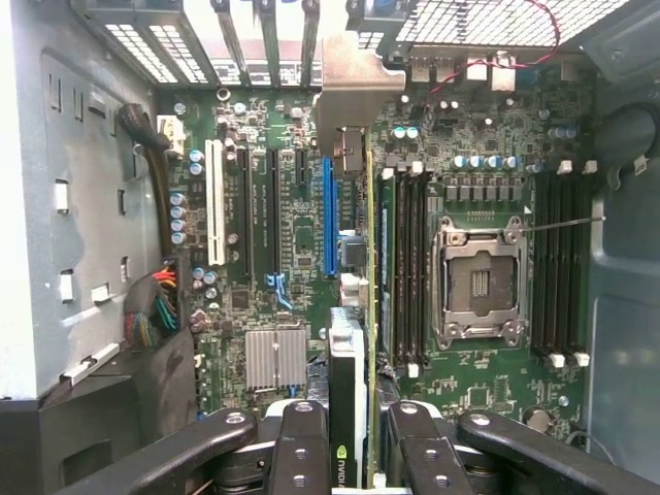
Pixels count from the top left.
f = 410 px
what is distance between the processor socket seen at (481, 279) and the heat sink seen at (275, 359)
(in inches)
Answer: 6.6 inches
what is distance between the spot at pixel (107, 301) and the spot at pixel (533, 101)
(in inches)
Answer: 12.6 inches
what is distance between the spot at pixel (251, 262) and the spot at pixel (431, 218)
(in inches)
Answer: 5.4 inches
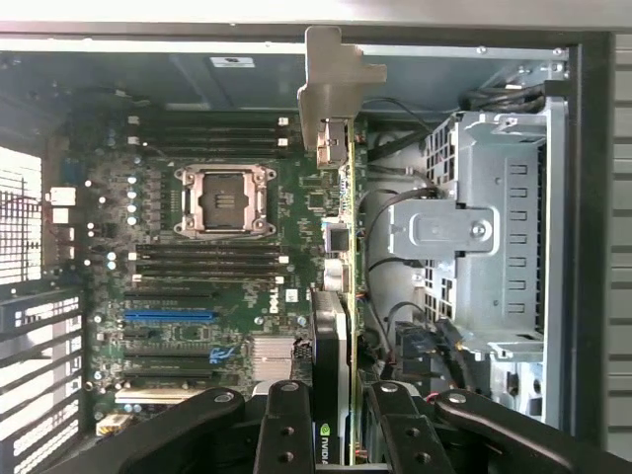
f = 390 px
what is distance between the spot at pixel (170, 123) and the spot at pixel (407, 247)
(in inches)
Answer: 10.4 inches
what is distance between the spot at pixel (219, 74) and the spot at pixel (394, 434)
(in inches)
Answer: 11.8 inches
what is distance between the spot at pixel (153, 307) and the spot at pixel (308, 171)
(in inches)
Answer: 8.2 inches
